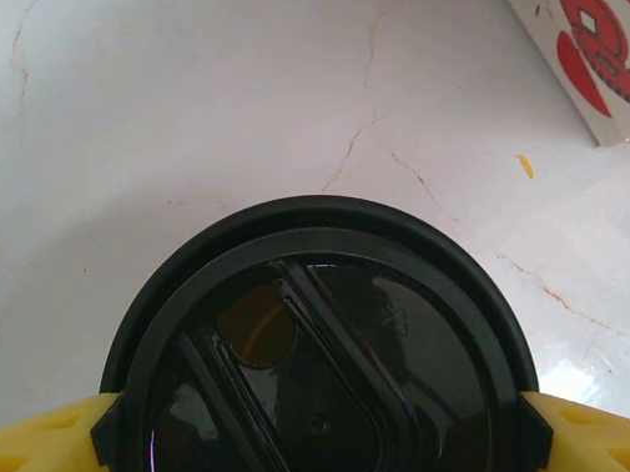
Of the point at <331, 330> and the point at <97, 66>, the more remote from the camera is the point at <97, 66>.
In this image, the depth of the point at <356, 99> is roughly 22.5 cm.
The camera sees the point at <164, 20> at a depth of 23.2 cm.
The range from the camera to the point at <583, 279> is 21.2 cm.
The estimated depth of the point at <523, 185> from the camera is 21.9 cm.
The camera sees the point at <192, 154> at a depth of 22.1 cm.
